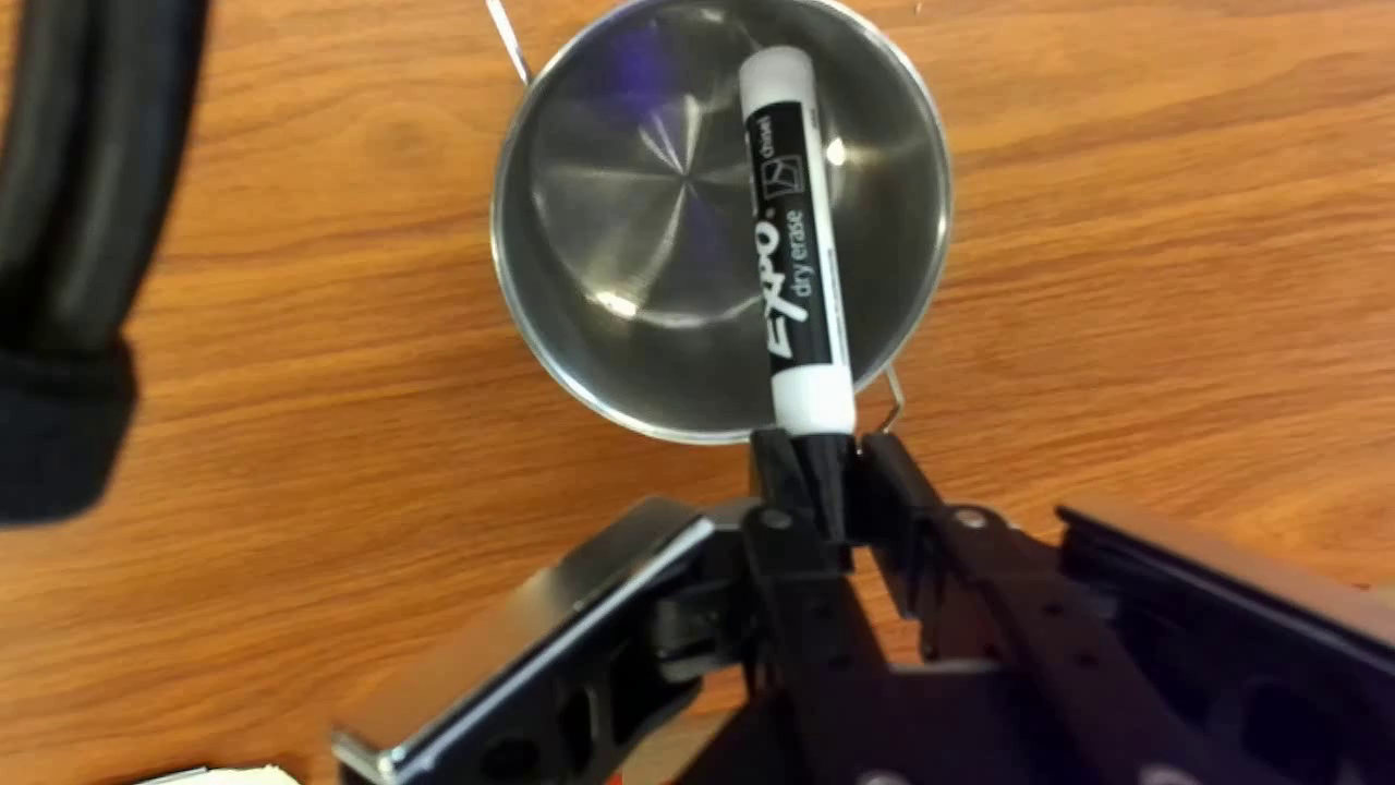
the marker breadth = 0.6 inches
